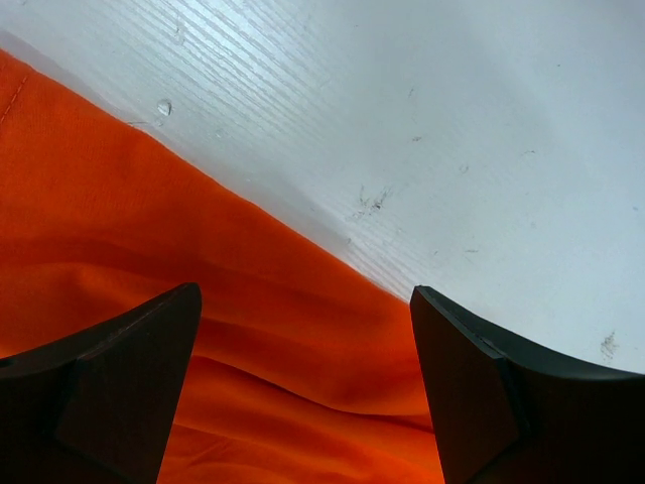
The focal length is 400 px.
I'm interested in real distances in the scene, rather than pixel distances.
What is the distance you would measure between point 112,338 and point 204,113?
0.094 m

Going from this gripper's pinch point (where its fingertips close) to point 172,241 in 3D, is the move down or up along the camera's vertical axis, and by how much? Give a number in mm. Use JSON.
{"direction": "up", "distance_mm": 20}

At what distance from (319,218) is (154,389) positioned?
0.313 feet

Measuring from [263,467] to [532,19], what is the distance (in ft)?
0.817

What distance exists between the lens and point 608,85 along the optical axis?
20.1 centimetres

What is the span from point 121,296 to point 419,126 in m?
0.144

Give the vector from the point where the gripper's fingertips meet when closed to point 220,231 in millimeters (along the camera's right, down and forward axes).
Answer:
(-35, -24, 12)

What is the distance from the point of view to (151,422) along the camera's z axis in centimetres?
10.8

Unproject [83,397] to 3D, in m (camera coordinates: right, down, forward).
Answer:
(-0.047, 0.030, 0.077)

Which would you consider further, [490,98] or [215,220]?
[490,98]

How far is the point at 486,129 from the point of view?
18.7 centimetres

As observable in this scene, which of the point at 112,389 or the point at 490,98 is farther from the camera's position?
the point at 490,98

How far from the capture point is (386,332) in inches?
7.52

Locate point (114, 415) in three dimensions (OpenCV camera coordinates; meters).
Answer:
(-0.047, 0.038, 0.089)

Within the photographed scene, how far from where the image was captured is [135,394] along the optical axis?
99 mm

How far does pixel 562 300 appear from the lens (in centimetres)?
23.0

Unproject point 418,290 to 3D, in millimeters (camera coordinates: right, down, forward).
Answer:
(36, 15, 140)

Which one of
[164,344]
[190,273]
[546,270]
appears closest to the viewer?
[164,344]

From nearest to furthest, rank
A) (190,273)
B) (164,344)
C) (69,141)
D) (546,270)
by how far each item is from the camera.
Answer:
(164,344) < (69,141) < (190,273) < (546,270)

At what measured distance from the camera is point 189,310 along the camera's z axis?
13.9 cm

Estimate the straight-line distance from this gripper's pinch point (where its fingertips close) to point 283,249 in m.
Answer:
0.028

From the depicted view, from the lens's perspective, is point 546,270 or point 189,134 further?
point 546,270

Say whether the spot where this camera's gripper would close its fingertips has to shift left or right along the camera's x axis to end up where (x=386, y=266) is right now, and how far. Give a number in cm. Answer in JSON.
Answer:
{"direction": "right", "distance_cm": 3.8}

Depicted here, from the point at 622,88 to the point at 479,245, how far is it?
0.112 m

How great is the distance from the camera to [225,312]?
0.560 ft

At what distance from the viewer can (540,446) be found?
0.064 m

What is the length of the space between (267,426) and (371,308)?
0.074 metres
